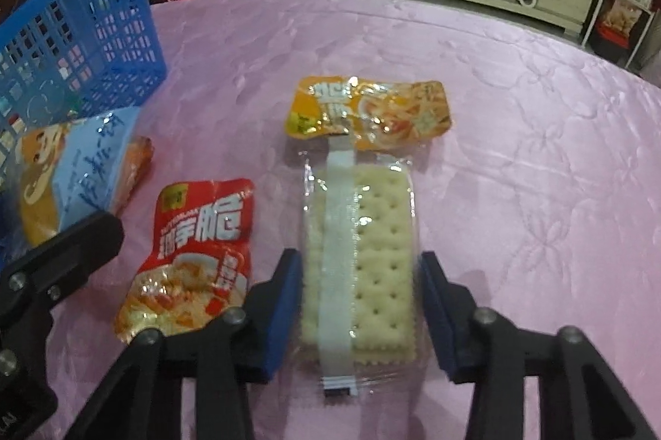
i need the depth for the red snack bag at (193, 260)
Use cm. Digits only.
11.9

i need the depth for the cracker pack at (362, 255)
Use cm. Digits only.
11.8

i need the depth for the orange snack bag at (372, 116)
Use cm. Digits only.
15.9

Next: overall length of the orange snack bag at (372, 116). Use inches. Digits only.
3.4

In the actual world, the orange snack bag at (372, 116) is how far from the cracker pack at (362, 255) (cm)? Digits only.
7.6

